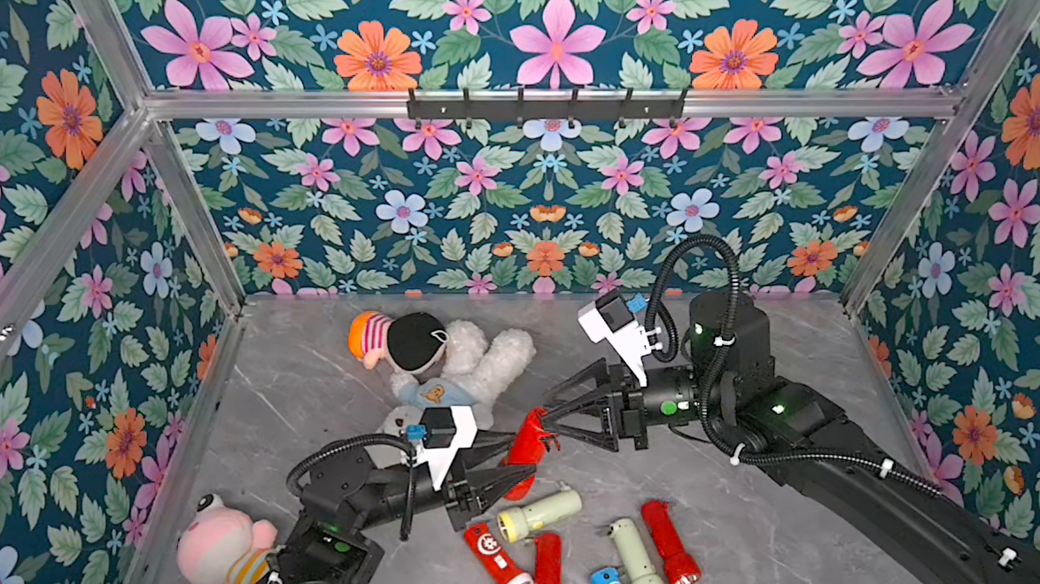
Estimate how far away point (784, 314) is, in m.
1.218
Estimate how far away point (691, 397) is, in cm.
63.1
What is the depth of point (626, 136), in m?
1.011
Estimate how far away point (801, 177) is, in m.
1.068
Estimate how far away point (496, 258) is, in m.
1.199
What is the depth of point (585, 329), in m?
0.618
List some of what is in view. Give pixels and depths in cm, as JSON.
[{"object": "black hook rail", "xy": [463, 110], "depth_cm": 93.5}]
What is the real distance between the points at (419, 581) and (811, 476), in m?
0.561
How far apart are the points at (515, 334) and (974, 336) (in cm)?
68.1
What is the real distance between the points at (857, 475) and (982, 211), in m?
0.663
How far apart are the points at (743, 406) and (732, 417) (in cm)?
2.1
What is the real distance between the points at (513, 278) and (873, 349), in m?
0.686
